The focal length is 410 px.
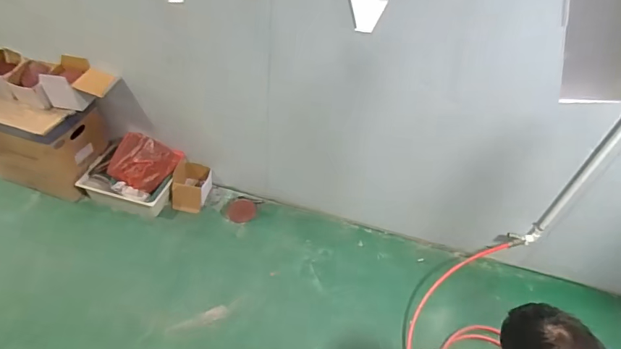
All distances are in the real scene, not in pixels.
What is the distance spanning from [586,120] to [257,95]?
117.8 centimetres

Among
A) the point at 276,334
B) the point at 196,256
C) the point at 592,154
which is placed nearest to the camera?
the point at 592,154

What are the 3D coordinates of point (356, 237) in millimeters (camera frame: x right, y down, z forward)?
(197, 272, 1760)

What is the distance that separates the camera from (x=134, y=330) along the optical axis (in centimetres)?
140.3

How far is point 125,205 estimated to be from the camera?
1.767 metres

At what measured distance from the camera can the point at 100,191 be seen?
174.0cm

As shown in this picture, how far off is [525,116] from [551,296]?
2.539 feet

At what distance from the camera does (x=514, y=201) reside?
4.995ft

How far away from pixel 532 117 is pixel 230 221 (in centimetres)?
120.7

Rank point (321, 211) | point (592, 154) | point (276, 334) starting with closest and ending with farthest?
1. point (592, 154)
2. point (276, 334)
3. point (321, 211)

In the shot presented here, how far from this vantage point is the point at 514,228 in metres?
1.556

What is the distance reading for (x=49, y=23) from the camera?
151.1 centimetres

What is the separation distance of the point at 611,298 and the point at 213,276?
155.4 centimetres

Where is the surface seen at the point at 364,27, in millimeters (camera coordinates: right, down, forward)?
(88, -239, 667)

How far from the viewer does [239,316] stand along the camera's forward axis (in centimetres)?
148.2

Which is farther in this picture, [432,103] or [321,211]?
[321,211]

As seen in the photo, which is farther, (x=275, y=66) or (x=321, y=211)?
(x=321, y=211)

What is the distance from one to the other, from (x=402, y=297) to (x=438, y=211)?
1.263 feet

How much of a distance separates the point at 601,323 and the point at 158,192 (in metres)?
1.861

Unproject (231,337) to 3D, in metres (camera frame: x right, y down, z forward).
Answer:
(-0.277, 0.568, 1.433)

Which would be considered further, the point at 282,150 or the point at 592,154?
the point at 282,150

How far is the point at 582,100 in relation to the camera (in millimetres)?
555

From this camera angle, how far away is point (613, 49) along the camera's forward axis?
51.2 centimetres
